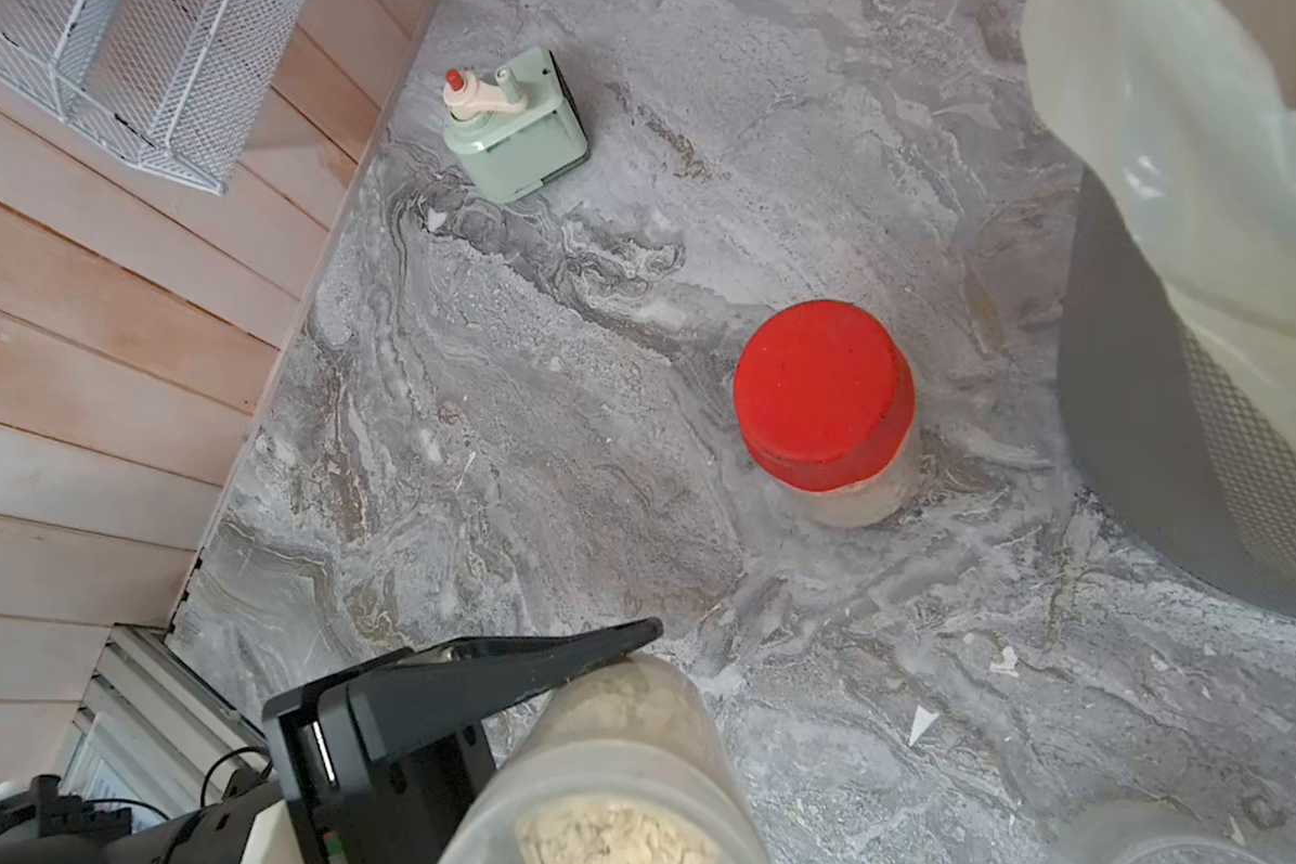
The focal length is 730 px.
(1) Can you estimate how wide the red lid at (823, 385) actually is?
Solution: Approximately 0.066 m
